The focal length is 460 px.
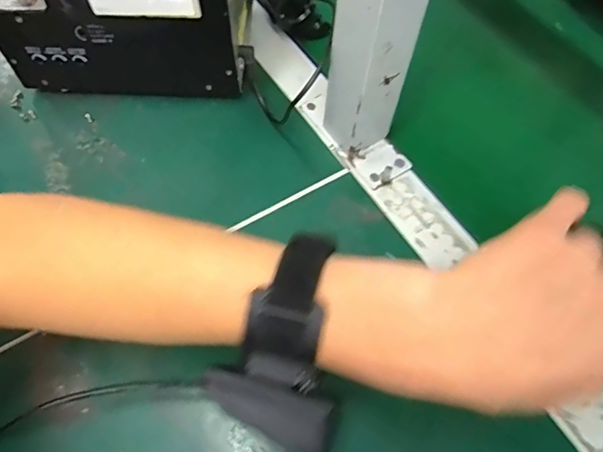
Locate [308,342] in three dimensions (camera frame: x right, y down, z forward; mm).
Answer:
(3, 51, 208)

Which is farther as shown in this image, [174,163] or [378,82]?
[174,163]

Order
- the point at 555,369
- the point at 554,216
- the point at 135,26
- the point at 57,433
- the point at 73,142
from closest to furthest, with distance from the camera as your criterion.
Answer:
1. the point at 555,369
2. the point at 554,216
3. the point at 57,433
4. the point at 135,26
5. the point at 73,142

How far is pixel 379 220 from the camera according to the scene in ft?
1.119

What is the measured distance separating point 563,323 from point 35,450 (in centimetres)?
27.9

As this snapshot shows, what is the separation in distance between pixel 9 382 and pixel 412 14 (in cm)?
32.3

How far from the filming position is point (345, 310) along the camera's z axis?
8.37 inches

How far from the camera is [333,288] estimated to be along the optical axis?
0.215 meters

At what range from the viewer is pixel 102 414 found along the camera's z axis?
275mm

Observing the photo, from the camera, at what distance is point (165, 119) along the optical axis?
376 mm

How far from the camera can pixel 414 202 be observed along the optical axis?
0.349 m

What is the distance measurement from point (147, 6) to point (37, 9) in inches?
3.29

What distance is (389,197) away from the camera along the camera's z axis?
1.147 ft

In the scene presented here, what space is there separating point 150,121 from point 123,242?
17.7 centimetres

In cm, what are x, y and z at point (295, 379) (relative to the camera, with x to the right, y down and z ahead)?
(-0.3, 7.5, 23.0)

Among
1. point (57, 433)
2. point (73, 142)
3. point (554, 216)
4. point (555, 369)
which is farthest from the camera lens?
point (73, 142)

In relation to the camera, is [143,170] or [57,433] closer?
[57,433]

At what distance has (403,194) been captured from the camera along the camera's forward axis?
35.1 centimetres

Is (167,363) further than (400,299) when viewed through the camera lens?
Yes

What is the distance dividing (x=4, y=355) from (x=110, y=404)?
76 mm

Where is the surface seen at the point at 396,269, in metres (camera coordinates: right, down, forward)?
(0.044, 0.020, 0.216)

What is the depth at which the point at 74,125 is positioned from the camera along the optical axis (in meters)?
0.371

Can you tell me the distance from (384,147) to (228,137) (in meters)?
0.126
